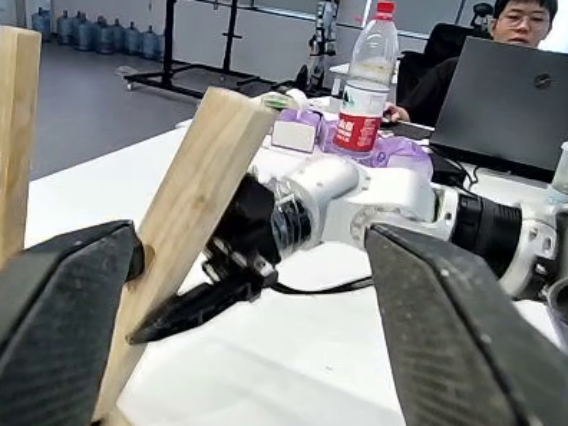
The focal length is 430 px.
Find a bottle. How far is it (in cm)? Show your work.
Pixel: (376, 50)
Endpoints: (349, 72), (390, 81)
Size in the image = √((390 - 349)² + (81 - 72)²) = 42 px
Real size ≈ 7.9 cm
Distance = focal length · real size / size in the image = 430 · 7.9 / 42 = 80.9 cm
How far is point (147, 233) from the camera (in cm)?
23.3
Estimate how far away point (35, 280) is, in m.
0.067
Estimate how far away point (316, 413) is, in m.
0.347
